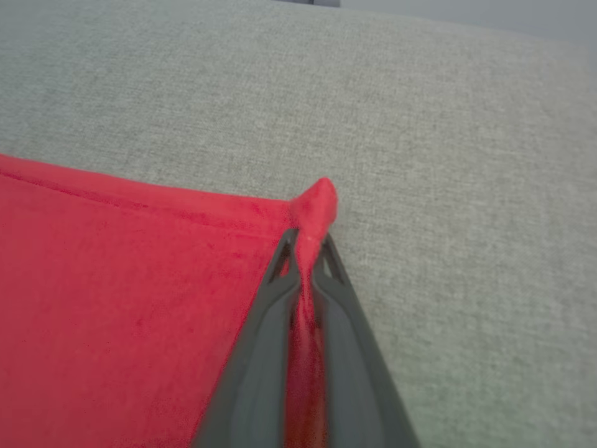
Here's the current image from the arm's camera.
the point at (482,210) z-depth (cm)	11.3
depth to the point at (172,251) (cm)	10.4
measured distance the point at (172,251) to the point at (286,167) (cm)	5.3
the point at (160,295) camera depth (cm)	9.7
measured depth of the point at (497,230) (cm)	10.9
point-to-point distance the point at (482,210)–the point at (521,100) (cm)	7.6
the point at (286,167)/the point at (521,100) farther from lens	point at (521,100)
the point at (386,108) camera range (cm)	13.9
